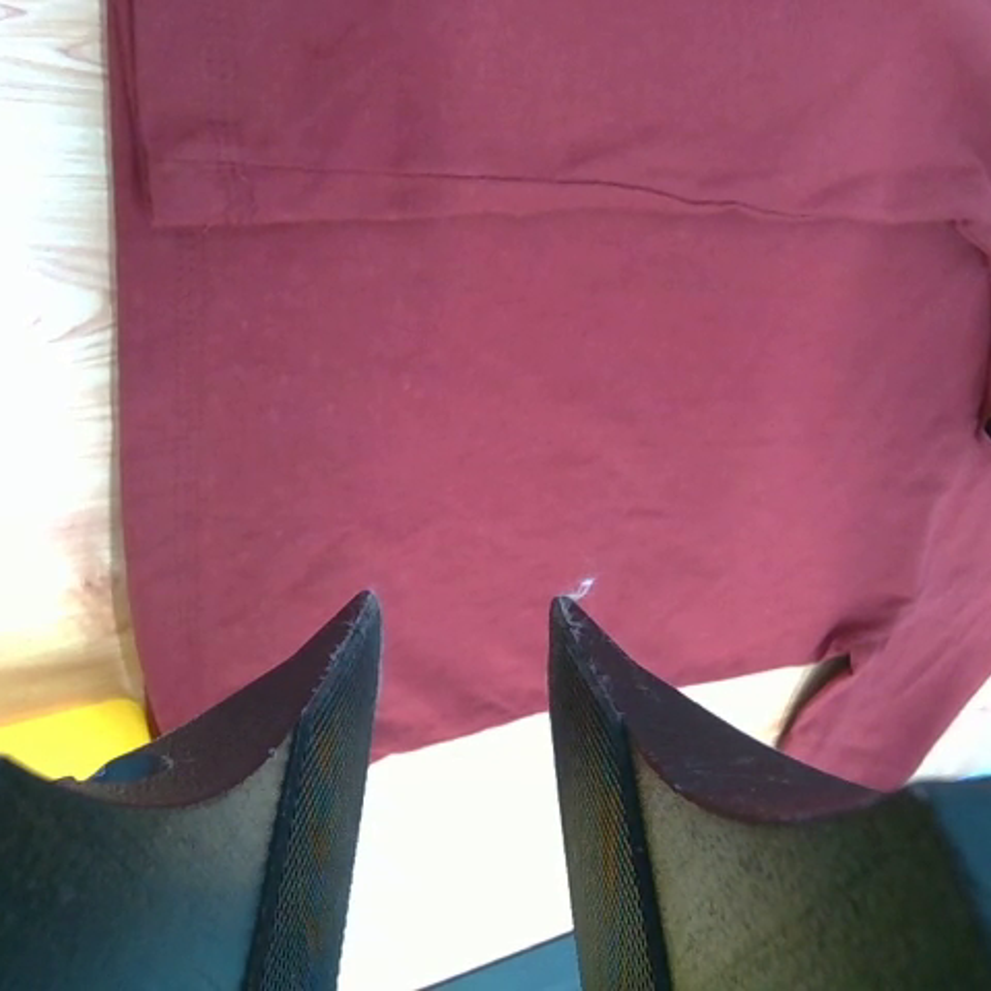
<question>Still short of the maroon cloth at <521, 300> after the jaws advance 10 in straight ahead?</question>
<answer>Nope</answer>
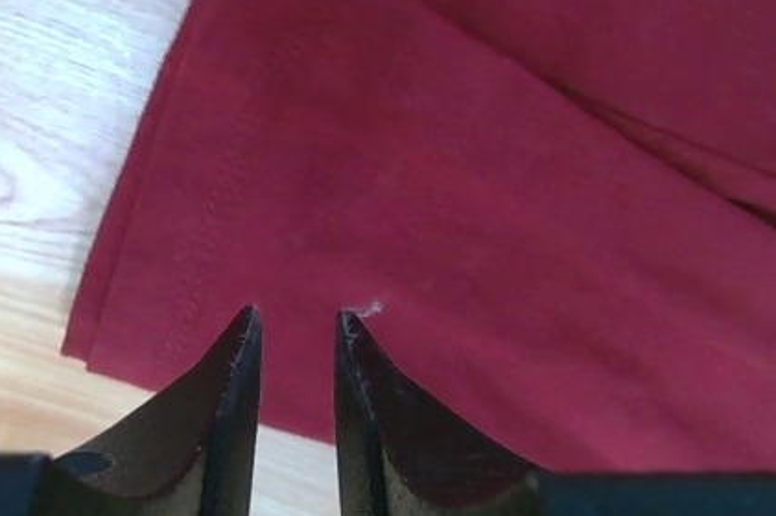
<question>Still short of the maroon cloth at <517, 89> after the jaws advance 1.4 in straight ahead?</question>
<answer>Yep</answer>
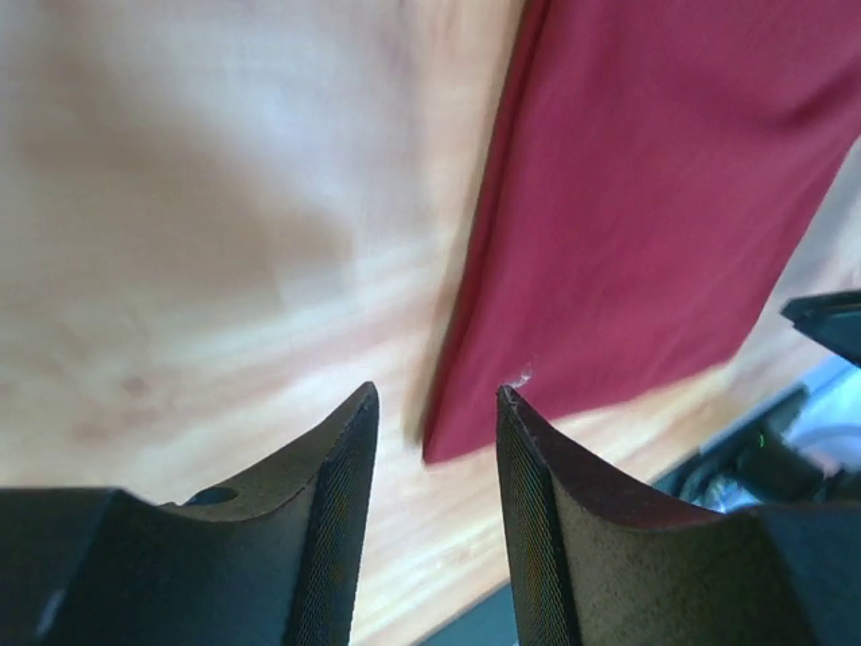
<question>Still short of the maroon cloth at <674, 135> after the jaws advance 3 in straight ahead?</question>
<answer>Yep</answer>
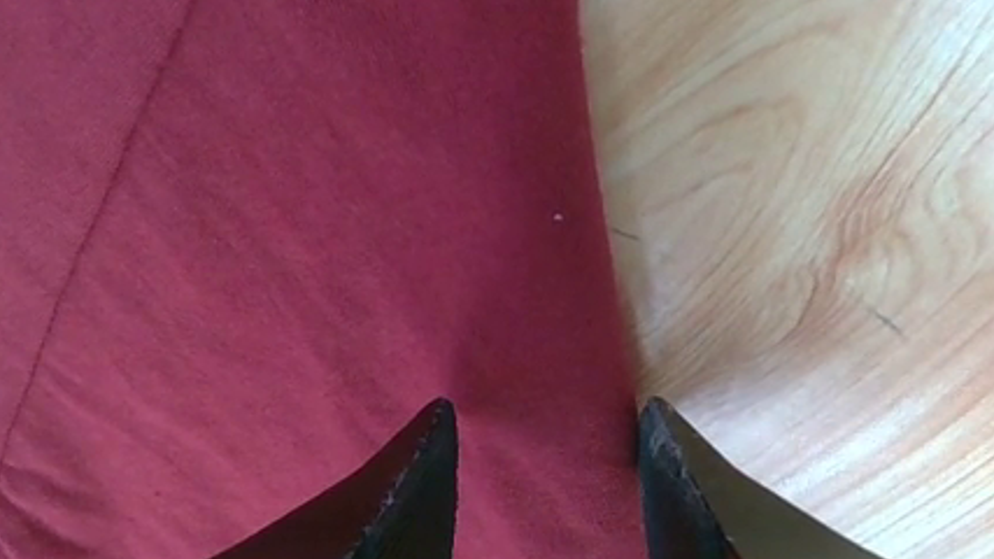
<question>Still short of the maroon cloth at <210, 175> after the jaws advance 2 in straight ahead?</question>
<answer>Nope</answer>
